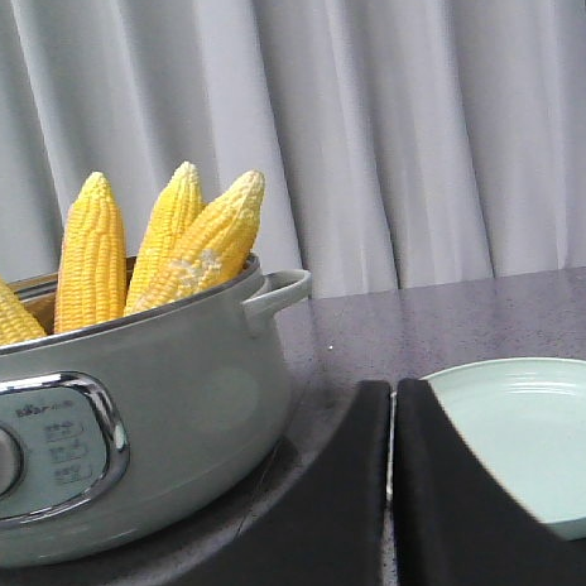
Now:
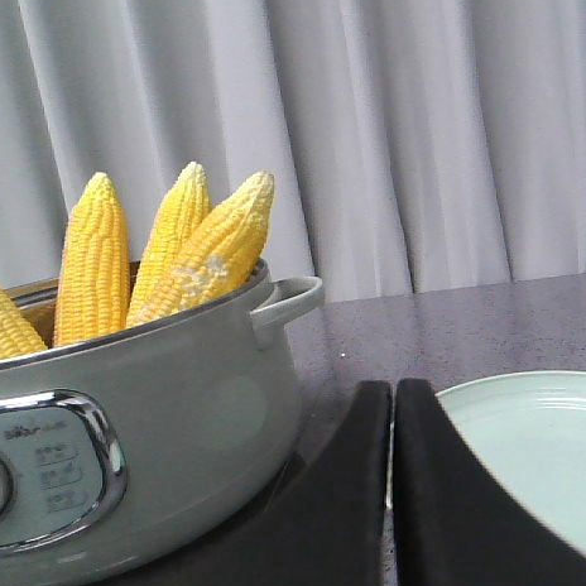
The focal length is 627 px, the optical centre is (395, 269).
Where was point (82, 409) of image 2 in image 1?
[88, 390]
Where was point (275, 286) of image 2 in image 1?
[266, 278]
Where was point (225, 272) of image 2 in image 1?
[218, 265]
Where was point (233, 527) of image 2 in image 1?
[226, 503]
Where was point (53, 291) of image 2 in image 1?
[52, 285]
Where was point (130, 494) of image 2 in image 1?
[132, 470]
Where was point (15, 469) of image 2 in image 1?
[26, 444]
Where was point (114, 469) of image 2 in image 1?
[117, 445]
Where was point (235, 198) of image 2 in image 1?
[227, 196]
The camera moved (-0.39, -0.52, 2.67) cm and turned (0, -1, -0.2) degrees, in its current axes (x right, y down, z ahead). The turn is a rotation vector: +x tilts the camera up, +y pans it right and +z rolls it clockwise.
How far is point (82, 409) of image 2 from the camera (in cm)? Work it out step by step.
In image 1: (88, 390)
Lens distortion: small
Without the rotation = (88, 390) rotated by (0, 1, 0.2) degrees = (101, 388)
Disparity in y = 388 − 409 = -21 px
Pixels from centre = 388 − 269 = 119 px
Depth = (focal length × move down − pixels from centre × move ahead) ÷ disparity = (627 × (-0.52) − 119 × 2.67) ÷ (-21) = (-326.04 − 317.73) ÷ (-21) = -643.77 ÷ (-21) = 30.7 cm
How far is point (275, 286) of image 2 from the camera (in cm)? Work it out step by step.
In image 1: (266, 278)
Lens distortion: small
Without the rotation = (266, 278) rotated by (0, 1, 0.2) degrees = (277, 278)
Disparity in y = 278 − 286 = -8 px, too small to triangulate
Estimated depth ≈ 41.4 cm
